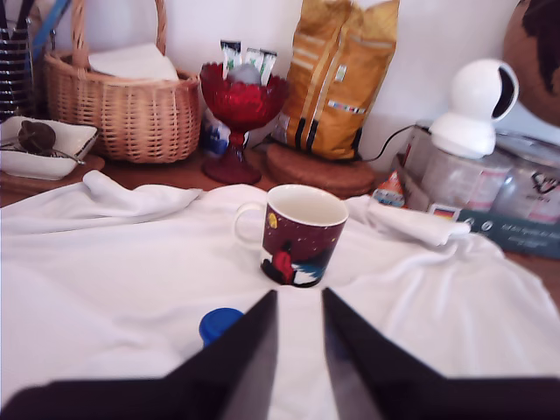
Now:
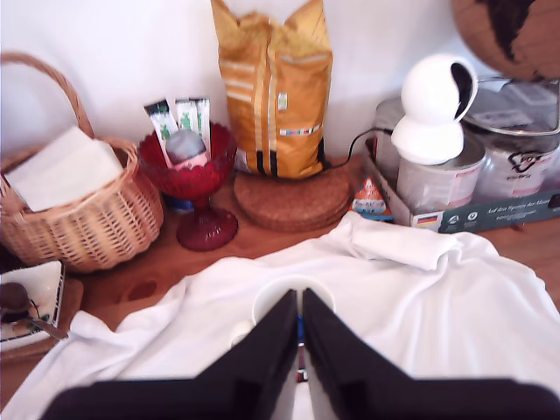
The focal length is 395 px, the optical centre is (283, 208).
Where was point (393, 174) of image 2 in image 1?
[419, 174]
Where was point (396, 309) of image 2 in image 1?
[397, 266]
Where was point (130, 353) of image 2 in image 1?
[132, 212]
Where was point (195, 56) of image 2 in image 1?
[275, 24]
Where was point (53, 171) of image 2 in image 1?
[122, 61]
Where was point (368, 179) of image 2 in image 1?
[394, 173]
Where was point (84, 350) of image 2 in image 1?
[87, 199]
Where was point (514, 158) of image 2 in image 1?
[537, 177]
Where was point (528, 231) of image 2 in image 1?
[535, 262]
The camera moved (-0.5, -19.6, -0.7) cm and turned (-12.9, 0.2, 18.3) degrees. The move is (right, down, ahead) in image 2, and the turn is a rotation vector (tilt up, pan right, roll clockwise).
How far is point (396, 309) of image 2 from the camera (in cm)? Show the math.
Same point in image 1: (397, 266)
Lens distortion: small
Corrected for the turn = (397, 266) rotated by (12.9, -0.2, -18.3) degrees = (394, 139)
Shift in y = 139 - 309 = -170 px
Pixels from centre = 139 - 208 = -69 px
Depth = (focal length · move down - pixels from centre · move ahead) / shift = (395 · (-19.6) - (-69) · (-0.7)) / (-170) = (-7742 - 48.3) / (-170) = -7790.3 / (-170) = 45.8 cm
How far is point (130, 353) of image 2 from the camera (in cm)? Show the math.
Same point in image 1: (132, 212)
Lens distortion: small
Corrected for the turn = (132, 212) rotated by (12.9, -0.2, -18.3) degrees = (124, 172)
Shift in y = 172 - 353 = -181 px
Pixels from centre = 172 - 208 = -36 px
Depth = (focal length · move down - pixels from centre · move ahead) / shift = (395 · (-19.6) - (-36) · (-0.7)) / (-181) = (-7742 - 25.2) / (-181) = -7767.2 / (-181) = 42.9 cm
